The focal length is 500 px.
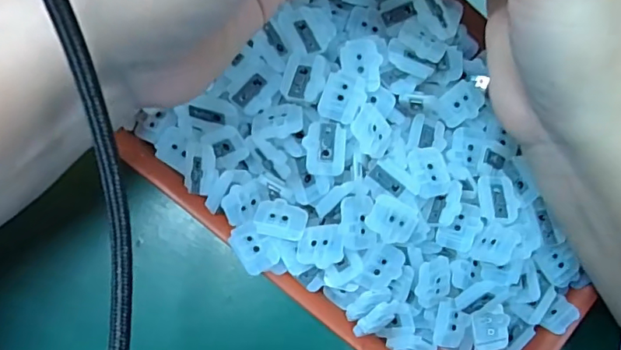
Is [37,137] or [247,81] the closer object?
[37,137]

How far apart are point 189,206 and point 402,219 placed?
9.1 cm

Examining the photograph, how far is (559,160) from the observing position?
173 millimetres

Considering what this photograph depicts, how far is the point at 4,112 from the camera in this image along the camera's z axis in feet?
0.474

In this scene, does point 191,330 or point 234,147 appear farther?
point 191,330

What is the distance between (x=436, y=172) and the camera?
0.211m

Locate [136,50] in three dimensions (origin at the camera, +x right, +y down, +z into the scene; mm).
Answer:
(-46, -33, 143)

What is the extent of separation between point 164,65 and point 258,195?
0.079 metres

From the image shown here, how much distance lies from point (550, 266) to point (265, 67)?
15.1 centimetres

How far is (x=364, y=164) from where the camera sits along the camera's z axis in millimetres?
210

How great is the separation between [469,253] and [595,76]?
3.66 inches

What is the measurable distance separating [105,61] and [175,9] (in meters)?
0.024

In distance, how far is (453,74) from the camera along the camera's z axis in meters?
0.236

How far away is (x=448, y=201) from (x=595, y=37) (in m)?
0.088

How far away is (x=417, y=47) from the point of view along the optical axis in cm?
22.0

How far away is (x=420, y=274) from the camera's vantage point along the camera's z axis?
208 mm

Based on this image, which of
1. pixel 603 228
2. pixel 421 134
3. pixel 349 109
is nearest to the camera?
pixel 603 228

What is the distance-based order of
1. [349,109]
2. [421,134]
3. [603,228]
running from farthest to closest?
[421,134] → [349,109] → [603,228]

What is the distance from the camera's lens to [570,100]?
0.496 ft

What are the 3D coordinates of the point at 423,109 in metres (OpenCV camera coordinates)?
(0.054, -0.030, 0.237)

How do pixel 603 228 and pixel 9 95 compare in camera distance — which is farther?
pixel 603 228

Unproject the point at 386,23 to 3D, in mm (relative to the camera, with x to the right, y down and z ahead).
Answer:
(35, -68, 233)

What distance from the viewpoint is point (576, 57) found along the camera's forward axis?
145 mm
